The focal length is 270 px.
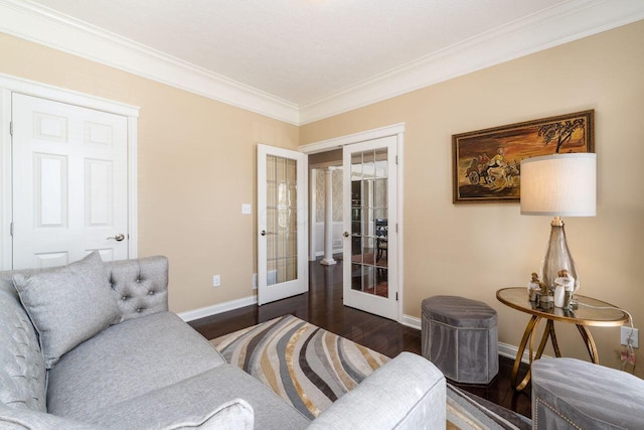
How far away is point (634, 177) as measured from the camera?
5.82 ft

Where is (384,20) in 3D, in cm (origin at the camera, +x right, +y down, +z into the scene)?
(50, -153, 216)

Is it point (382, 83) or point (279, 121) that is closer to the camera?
point (382, 83)

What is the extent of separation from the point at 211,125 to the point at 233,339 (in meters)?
2.29

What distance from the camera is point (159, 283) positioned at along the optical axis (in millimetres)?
1926

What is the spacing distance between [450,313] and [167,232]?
2.68m

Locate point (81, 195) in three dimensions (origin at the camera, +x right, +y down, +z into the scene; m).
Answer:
(-2.05, -0.16, 2.33)

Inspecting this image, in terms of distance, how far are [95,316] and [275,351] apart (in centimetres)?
130

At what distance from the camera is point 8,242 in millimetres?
2029

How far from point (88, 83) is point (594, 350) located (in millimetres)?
4134

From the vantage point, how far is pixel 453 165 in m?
2.54

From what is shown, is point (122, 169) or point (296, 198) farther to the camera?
point (296, 198)

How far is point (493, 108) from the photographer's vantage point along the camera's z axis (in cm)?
233

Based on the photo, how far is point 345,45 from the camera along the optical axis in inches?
98.0

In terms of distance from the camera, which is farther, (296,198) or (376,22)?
(296,198)

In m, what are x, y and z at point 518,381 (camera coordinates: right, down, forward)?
(1.38, 1.16, 1.92)

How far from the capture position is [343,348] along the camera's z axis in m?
2.32

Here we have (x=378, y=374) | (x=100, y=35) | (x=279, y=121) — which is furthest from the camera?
(x=279, y=121)

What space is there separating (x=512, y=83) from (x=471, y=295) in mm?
1823

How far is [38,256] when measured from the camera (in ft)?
7.07

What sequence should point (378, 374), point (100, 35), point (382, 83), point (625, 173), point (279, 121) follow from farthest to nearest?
point (279, 121) → point (382, 83) → point (100, 35) → point (625, 173) → point (378, 374)

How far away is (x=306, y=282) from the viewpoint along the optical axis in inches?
157

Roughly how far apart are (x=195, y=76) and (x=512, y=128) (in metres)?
3.11
